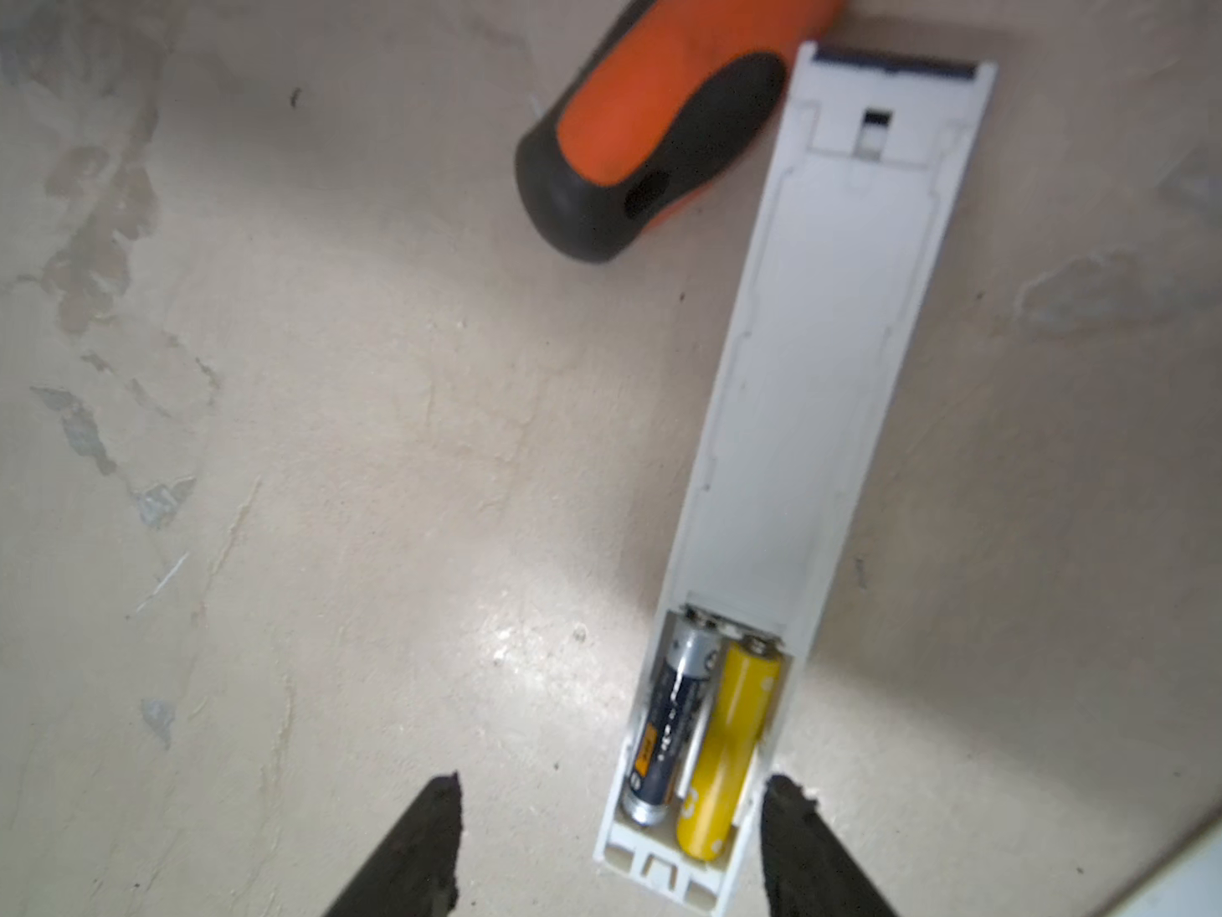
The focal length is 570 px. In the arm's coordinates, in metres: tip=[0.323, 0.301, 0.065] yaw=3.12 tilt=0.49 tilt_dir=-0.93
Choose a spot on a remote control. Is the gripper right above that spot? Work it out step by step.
Remote control: at (816, 392)
Where the gripper would land: (637, 749)
Gap right in the image: about 0.033 m
Gap up in the image: about 0.066 m
Image right, in the arm's axes = (cos(yaw), sin(yaw)) = (cos(3.12), sin(3.12)) = (-1.000, 0.022)
Image up, in the arm's axes = (-sin(yaw), cos(yaw)) = (-0.022, -1.000)
Move = gap right * image right + gap up * image up = 0.033 * (-1.000, 0.022) + 0.066 * (-0.022, -1.000) = (-0.034, -0.065) m
Goal = tip + move = (0.323, 0.301) + (-0.034, -0.065) = (0.289, 0.236) m
Distance to move = sqrt((-0.034)^2 + (-0.065)^2) = 0.073 m
Lined up (within 0.02 m)? 0.073 >= 0.02, so no
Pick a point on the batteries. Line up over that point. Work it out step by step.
Batteries: at (724, 696)
Where the gripper would land: (637, 749)
Gap right in the image: about 0.018 m
Gap up in the image: about 0.012 m
Image right, in the arm's axes = (cos(yaw), sin(yaw)) = (cos(3.12), sin(3.12)) = (-1.000, 0.022)
Image up, in the arm's axes = (-sin(yaw), cos(yaw)) = (-0.022, -1.000)
Move = gap right * image right + gap up * image up = 0.018 * (-1.000, 0.022) + 0.012 * (-0.022, -1.000) = (-0.018, -0.012) m
Goal = tip + move = (0.323, 0.301) + (-0.018, -0.012) = (0.305, 0.289) m
Distance to move = sqrt((-0.018)^2 + (-0.012)^2) = 0.022 m
Lined up before the move (within 0.02 m)? 0.022 >= 0.02, so no
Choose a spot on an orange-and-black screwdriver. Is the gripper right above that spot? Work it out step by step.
Orange-and-black screwdriver: at (650, 114)
Where the gripper would land: (637, 749)
Gap right in the image: about 0.006 m
Gap up in the image: about 0.109 m
Image right, in the arm's axes = (cos(yaw), sin(yaw)) = (cos(3.12), sin(3.12)) = (-1.000, 0.022)
Image up, in the arm's axes = (-sin(yaw), cos(yaw)) = (-0.022, -1.000)
Move = gap right * image right + gap up * image up = 0.006 * (-1.000, 0.022) + 0.109 * (-0.022, -1.000) = (-0.008, -0.109) m
Goal = tip + move = (0.323, 0.301) + (-0.008, -0.109) = (0.315, 0.192) m
Distance to move = sqrt((-0.008)^2 + (-0.109)^2) = 0.109 m
Lined up (within 0.02 m)? 0.109 >= 0.02, so no
